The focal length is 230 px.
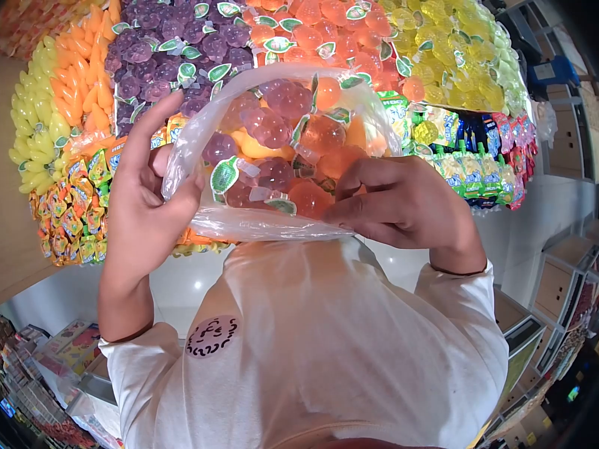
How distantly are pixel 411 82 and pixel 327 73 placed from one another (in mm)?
210

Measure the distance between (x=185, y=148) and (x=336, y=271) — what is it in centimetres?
21.7

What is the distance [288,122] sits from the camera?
22.4 centimetres

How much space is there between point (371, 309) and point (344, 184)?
5.05 inches

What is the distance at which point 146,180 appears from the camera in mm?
140

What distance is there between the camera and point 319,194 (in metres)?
0.218

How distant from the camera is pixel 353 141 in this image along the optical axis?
0.281 metres

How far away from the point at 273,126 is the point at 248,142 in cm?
5.1

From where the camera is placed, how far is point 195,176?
16.5cm

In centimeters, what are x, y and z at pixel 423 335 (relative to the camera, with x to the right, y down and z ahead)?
(12.6, 10.7, 18.5)

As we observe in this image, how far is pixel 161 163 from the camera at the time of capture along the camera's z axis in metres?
0.153

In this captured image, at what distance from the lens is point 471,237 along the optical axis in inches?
7.69

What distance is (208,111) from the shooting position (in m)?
0.164

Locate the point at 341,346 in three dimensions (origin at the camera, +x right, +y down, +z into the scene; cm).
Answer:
(4.1, 11.3, 19.1)

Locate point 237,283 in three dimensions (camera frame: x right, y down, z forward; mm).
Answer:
(-86, 83, 310)

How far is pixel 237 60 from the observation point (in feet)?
1.029

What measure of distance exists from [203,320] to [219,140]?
0.228 meters

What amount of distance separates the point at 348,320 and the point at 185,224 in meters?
0.173
